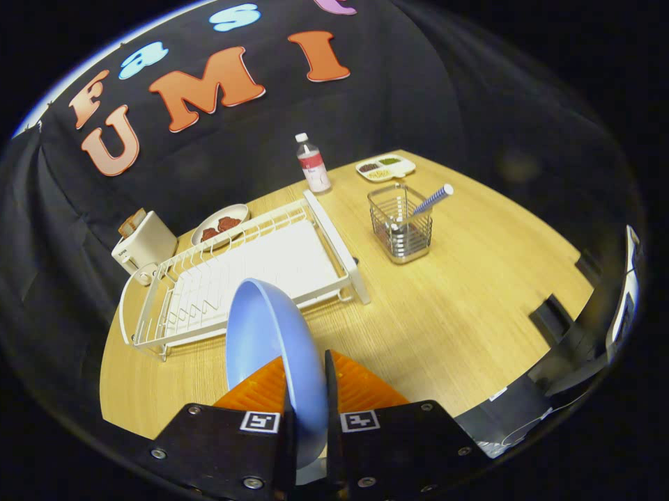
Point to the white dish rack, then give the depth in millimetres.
x=247, y=271, 406 mm

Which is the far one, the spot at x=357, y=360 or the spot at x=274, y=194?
the spot at x=274, y=194

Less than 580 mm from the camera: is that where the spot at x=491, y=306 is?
yes

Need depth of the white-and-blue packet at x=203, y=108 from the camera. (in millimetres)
I don't see a white-and-blue packet.

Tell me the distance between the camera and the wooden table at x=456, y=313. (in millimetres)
248 mm

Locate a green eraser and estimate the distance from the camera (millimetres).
I don't see a green eraser.

